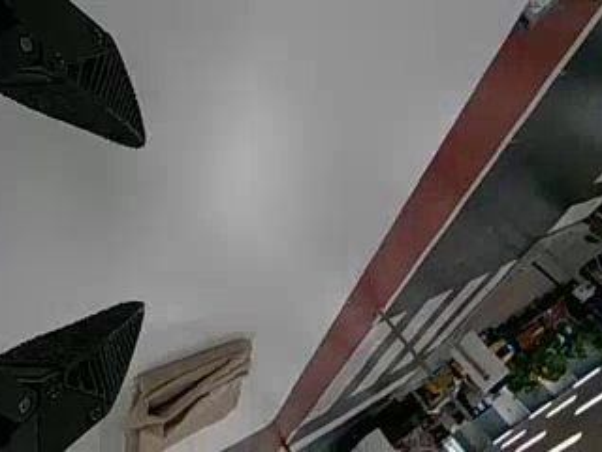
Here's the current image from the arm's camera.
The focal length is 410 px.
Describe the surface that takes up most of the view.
It is a smooth, pale grey or white tabletop with a reddish-brown edge.
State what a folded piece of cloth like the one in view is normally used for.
A cloth like this is normally used for wiping or drying things.
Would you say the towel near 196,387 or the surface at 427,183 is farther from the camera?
The surface at 427,183
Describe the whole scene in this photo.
A crumpled tan cloth lies near the edge of a pale, smooth surface with a reddish-brown border, and two black gripper fingers reach in from the left. Beyond the edge is a dark floor with bands of light, and a cluttered area with green plants and various items is in the background. The view is tilted, with bright strip lights at the lower right.
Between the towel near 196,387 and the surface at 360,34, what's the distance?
0.48 metres
